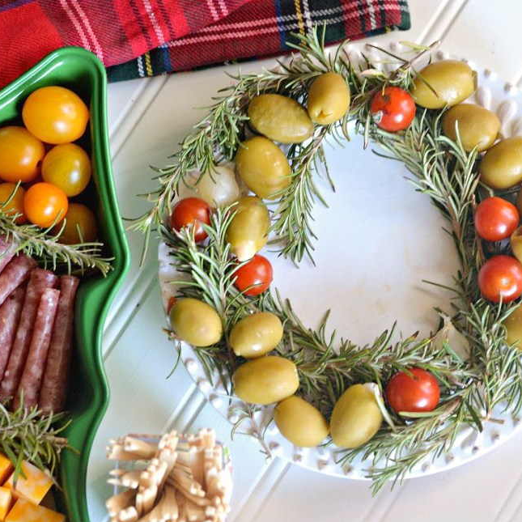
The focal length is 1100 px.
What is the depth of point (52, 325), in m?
0.58
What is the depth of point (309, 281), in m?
0.64
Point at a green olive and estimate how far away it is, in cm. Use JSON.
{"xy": [508, 163], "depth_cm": 60.8}
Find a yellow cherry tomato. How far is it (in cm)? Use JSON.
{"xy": [56, 115], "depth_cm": 58.4}
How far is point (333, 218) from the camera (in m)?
0.64
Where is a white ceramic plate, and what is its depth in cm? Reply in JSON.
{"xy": [401, 264], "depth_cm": 64.0}
